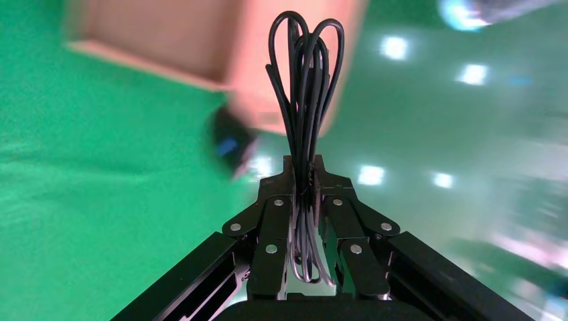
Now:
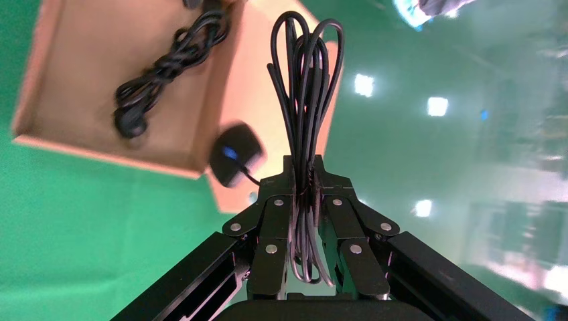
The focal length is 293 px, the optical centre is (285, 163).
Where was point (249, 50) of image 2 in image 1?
out of view
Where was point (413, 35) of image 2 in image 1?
out of view
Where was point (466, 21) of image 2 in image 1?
out of view
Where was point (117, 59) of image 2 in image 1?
out of view
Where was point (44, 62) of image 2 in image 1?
out of view
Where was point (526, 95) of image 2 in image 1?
out of view
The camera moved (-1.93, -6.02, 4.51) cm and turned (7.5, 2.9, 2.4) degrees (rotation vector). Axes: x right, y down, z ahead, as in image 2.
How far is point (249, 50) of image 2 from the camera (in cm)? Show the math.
Match in image 1: out of view, so can't triangulate
Depth by eye ≈ 38.6 cm
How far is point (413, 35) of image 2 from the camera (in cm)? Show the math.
Match in image 1: out of view, so can't triangulate
Depth by eye ≈ 63.4 cm
